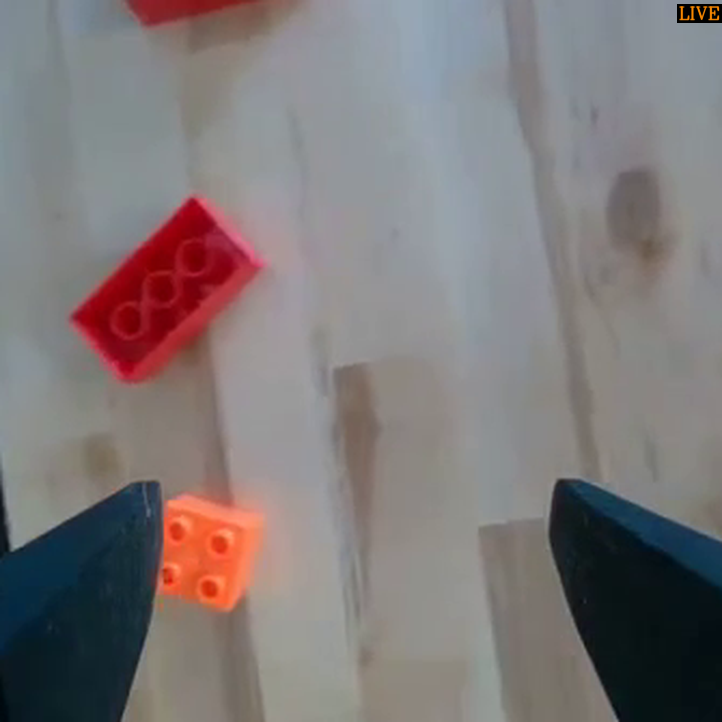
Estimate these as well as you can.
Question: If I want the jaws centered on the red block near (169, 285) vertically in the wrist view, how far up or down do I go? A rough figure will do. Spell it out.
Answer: three millimetres up

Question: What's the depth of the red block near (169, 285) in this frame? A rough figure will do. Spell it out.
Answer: two hundred forty-eight millimetres

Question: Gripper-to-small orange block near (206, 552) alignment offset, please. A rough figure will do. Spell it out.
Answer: forty-four millimetres to the left and eighty-four millimetres down

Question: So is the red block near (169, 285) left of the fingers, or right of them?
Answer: left

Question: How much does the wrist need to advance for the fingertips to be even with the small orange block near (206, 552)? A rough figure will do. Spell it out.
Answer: one hundred thirteen millimetres

